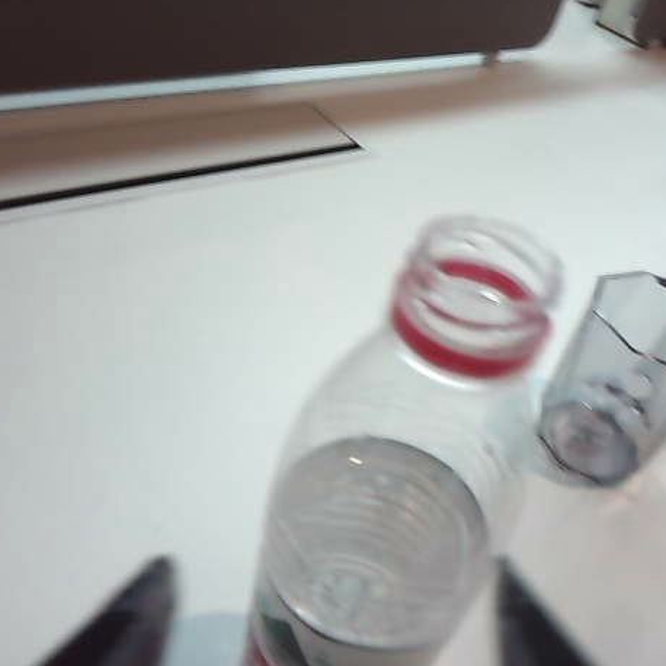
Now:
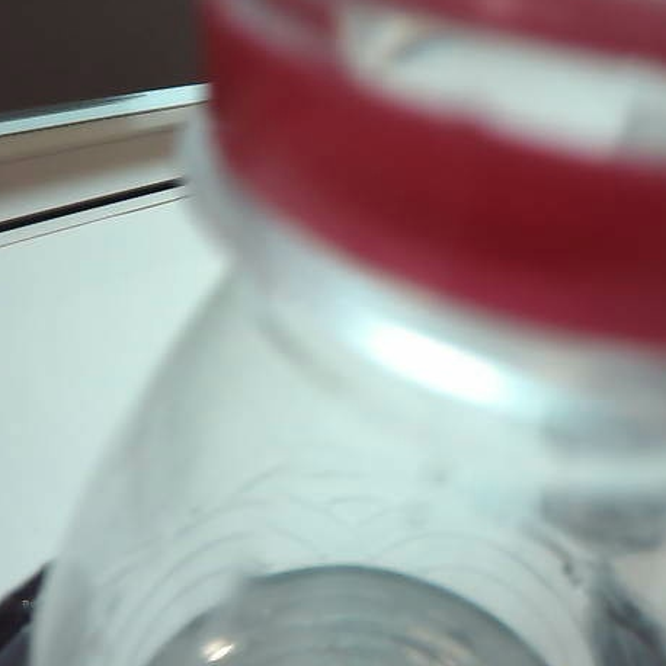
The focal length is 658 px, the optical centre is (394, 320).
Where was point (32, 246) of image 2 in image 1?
[181, 194]
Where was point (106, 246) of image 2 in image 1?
[235, 202]
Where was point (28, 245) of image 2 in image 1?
[178, 193]
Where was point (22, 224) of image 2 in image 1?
[173, 175]
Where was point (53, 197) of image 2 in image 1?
[196, 153]
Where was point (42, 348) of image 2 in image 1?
[188, 277]
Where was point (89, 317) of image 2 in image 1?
[221, 259]
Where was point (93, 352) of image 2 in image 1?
[223, 286]
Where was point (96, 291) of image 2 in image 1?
[226, 239]
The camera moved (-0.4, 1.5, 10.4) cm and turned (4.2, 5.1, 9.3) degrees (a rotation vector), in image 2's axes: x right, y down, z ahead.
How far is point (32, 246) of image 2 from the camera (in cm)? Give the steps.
In image 1: (181, 194)
Lens distortion: small
Corrected for the turn = (181, 194) rotated by (-4.2, -5.1, -9.3) degrees = (102, 281)
Shift in x = 102 - 32 = 70 px
Pixels from centre = 102 - 394 = -292 px
Depth = (focal length * move right - pixels from centre * move ahead) / shift = (658 * (-0.4) - (-292) * 10.4) / 70 = (-263.2 - (-3036.8)) / 70 = 2773.6 / 70 = 39.6 cm
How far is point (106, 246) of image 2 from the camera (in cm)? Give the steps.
In image 1: (235, 202)
Lens distortion: small
Corrected for the turn = (235, 202) rotated by (-4.2, -5.1, -9.3) degrees = (160, 281)
Shift in x = 160 - 106 = 54 px
Pixels from centre = 160 - 394 = -234 px
Depth = (focal length * move right - pixels from centre * move ahead) / shift = (658 * (-0.4) - (-234) * 10.4) / 54 = (-263.2 - (-2433.6)) / 54 = 2170.4 / 54 = 40.2 cm
